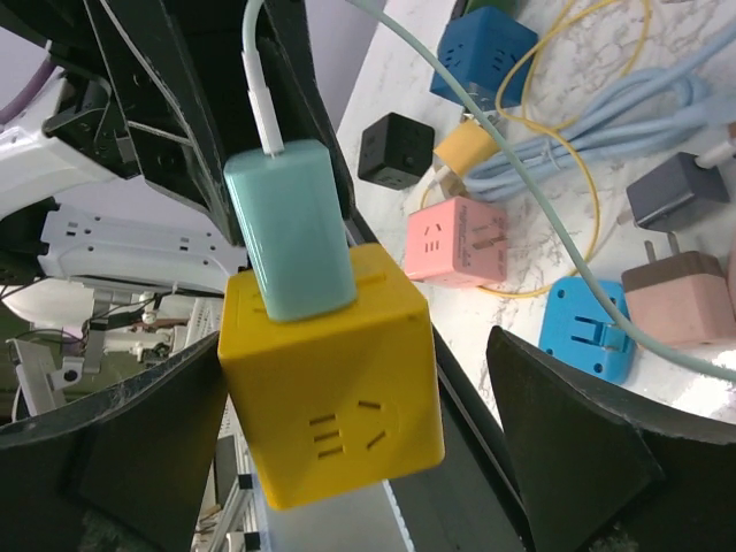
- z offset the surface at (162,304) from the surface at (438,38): 88.7 cm
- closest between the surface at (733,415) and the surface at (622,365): the surface at (733,415)
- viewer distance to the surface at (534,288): 33.5 cm
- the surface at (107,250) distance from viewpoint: 43.9 cm
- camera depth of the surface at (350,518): 50.5 cm
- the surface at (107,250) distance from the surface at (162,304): 103.8 cm
